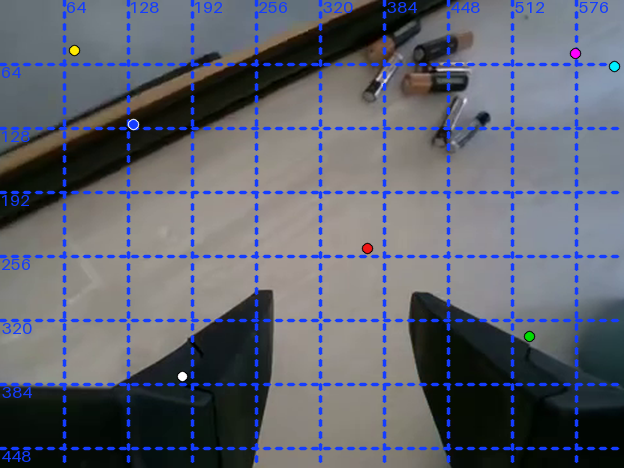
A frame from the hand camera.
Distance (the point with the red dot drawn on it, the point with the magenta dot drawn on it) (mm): 267
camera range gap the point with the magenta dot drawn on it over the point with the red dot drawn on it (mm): 94
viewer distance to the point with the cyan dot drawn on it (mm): 378
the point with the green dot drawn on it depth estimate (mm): 293
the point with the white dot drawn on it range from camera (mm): 62
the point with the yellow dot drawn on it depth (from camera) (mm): 258
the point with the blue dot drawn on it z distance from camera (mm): 245
